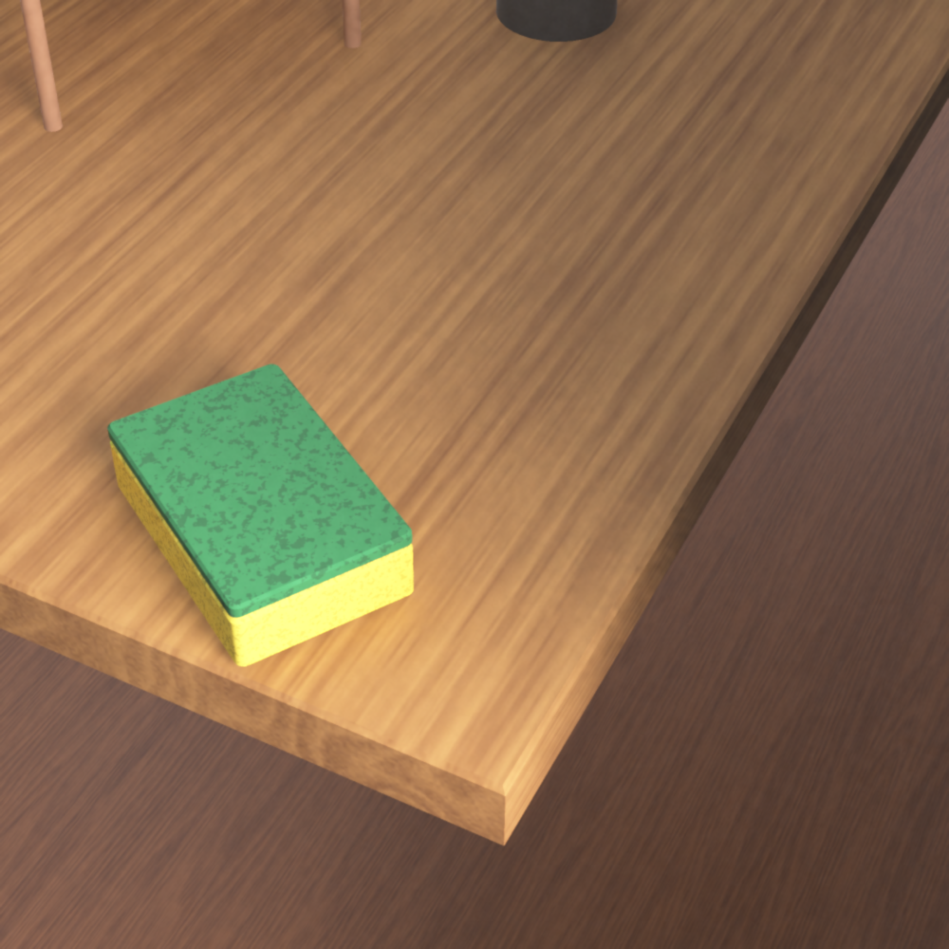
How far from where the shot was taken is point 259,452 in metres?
0.595

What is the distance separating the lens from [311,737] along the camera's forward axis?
1.847 feet

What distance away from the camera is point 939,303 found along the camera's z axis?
6.640 ft

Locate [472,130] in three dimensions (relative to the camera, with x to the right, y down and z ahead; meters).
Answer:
(-0.001, -0.156, 0.795)

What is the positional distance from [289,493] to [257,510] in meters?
0.013

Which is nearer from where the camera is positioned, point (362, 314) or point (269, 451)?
point (269, 451)

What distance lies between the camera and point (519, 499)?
0.622m

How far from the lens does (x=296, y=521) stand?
57.1 centimetres

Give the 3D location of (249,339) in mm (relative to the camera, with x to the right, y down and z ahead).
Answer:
(-88, -53, 686)

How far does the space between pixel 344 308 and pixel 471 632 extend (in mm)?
178

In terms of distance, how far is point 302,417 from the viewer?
0.608m

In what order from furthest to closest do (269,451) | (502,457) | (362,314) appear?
1. (362,314)
2. (502,457)
3. (269,451)

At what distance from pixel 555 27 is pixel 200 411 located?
33.4 centimetres

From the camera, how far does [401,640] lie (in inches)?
22.60

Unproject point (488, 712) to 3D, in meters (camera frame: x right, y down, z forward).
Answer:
(0.004, 0.075, 0.553)

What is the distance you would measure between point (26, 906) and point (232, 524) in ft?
3.195

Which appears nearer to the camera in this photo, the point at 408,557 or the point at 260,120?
the point at 408,557

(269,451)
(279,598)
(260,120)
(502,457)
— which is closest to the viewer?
(279,598)

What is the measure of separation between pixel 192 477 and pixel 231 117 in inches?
10.70

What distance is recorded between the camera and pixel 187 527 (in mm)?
569

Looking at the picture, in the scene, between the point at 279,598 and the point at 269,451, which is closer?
the point at 279,598

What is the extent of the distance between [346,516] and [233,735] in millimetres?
1031

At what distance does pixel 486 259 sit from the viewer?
0.724 meters
